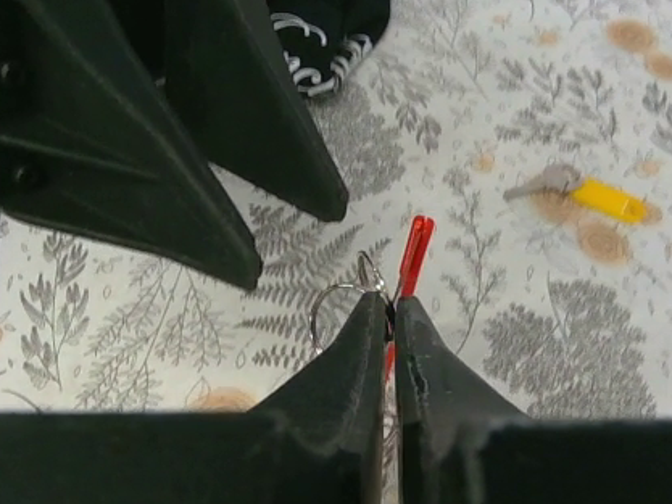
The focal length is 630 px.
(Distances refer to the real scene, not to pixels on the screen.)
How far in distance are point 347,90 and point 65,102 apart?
0.302 metres

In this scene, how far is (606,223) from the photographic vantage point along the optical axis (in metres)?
0.369

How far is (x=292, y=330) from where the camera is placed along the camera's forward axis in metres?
0.343

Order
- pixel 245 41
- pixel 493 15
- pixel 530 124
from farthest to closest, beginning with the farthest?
pixel 493 15 > pixel 530 124 > pixel 245 41

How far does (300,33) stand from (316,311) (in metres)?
0.186

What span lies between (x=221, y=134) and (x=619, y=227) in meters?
0.263

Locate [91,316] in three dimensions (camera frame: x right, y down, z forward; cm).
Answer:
(-13.2, 3.5, 35.6)

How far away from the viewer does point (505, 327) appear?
1.103ft

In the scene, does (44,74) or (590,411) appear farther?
(590,411)

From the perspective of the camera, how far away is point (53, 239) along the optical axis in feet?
1.268

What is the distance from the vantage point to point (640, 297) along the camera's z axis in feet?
1.117

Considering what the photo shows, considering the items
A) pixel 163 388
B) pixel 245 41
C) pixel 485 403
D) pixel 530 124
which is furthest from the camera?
pixel 530 124

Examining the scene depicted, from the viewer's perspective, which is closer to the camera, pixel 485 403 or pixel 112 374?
pixel 485 403

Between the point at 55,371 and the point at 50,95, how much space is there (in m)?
0.217

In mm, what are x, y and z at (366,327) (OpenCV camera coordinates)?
(6, 14, 118)

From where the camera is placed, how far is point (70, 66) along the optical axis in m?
0.150

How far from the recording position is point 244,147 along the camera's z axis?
0.205 m

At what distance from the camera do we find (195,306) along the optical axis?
13.99 inches

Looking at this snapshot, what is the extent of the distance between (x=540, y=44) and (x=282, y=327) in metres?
0.294

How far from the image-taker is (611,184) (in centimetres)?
38.4

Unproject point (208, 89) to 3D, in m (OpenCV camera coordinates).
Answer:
(-0.040, -0.052, 0.202)

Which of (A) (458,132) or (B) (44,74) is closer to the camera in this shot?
(B) (44,74)

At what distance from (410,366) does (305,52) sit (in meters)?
0.344
